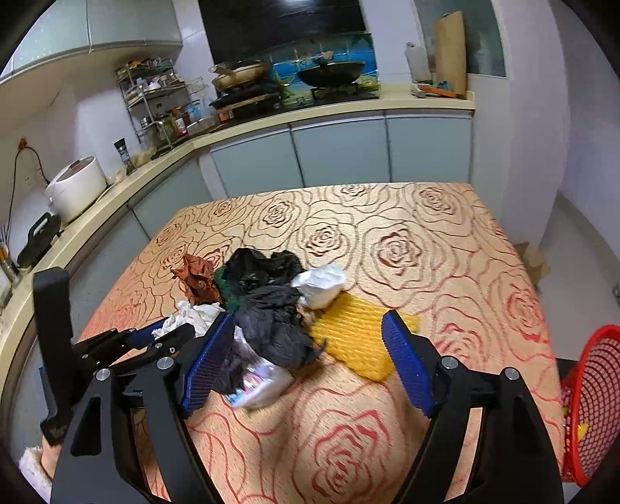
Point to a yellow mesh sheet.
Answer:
[352,337]

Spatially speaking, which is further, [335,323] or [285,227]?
[285,227]

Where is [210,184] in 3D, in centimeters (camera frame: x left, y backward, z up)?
(45.1, -100.8, 32.4)

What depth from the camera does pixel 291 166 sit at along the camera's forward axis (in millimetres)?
919

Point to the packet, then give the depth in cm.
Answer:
(259, 380), 15.7 cm

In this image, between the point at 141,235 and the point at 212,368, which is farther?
the point at 141,235

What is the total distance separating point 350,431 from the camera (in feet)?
0.452

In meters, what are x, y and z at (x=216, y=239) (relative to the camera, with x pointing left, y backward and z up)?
(0.154, -0.379, 0.025)

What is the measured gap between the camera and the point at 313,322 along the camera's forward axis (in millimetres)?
204

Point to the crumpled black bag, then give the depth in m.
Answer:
(271, 325), 0.151 m

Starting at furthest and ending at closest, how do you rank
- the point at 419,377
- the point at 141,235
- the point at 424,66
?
the point at 424,66
the point at 141,235
the point at 419,377

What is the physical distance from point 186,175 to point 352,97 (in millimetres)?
770

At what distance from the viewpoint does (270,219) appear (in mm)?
389

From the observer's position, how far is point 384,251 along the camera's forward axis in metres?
0.274

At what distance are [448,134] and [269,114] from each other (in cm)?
72.8

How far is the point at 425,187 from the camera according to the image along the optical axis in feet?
1.197

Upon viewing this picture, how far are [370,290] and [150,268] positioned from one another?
14.64 inches

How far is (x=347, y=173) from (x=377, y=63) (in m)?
0.788

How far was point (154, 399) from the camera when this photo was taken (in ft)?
0.173

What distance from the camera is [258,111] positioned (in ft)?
3.001
